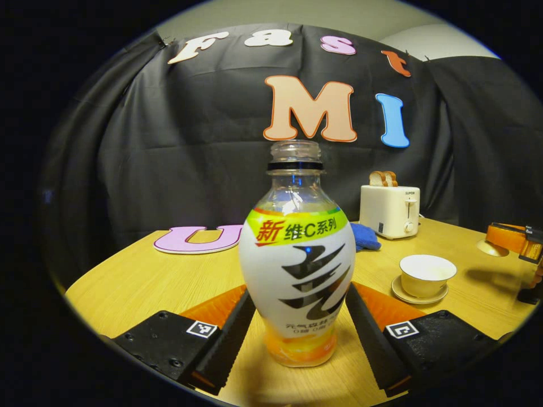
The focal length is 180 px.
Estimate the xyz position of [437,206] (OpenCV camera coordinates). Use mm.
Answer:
(875, 11, 668)

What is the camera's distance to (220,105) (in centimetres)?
61.9

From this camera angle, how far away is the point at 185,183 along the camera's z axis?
69.3 cm

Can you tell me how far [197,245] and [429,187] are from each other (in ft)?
3.438

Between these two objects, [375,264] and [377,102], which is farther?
[377,102]

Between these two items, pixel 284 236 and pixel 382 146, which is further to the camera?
pixel 382 146

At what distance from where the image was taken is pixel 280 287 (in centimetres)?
8.7

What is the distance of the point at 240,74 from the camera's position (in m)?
0.582

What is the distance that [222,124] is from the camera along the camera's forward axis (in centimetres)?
64.0

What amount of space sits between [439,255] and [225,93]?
0.958 meters

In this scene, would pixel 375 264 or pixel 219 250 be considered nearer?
pixel 375 264

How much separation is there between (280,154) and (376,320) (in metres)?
0.127

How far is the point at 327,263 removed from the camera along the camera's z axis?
84mm

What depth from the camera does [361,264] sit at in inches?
13.33

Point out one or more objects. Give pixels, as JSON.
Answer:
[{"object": "water bottle", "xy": [297, 265]}, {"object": "teacup", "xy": [427, 275]}]

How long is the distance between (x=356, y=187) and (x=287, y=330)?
0.714m

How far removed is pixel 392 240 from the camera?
0.457 m

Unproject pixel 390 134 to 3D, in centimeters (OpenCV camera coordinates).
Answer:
(51.4, -36.1, 62.8)
